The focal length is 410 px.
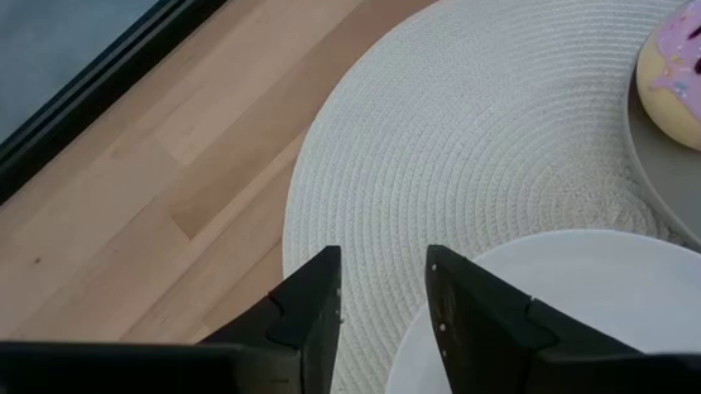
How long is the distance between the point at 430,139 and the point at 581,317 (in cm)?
12.8

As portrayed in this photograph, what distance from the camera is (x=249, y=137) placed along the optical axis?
0.922ft

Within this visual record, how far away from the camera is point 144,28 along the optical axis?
0.31 metres

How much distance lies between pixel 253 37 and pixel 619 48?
0.25 m

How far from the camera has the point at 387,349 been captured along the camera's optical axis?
0.22m

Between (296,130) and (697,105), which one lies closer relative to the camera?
(697,105)

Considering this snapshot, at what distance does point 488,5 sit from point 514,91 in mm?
73

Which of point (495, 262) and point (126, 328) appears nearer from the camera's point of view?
point (495, 262)

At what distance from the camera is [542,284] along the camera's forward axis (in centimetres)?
21.2

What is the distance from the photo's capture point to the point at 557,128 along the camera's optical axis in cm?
25.2

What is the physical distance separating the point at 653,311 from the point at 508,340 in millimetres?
190

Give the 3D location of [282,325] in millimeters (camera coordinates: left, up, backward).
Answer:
(11, -20, -63)

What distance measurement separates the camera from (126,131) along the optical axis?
11.71 inches

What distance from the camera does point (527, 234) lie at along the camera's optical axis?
23.1 centimetres

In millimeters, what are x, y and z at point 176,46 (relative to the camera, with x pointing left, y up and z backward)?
(140, 121, -321)

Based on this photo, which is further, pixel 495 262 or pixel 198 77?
pixel 198 77

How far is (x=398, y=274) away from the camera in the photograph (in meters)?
0.23
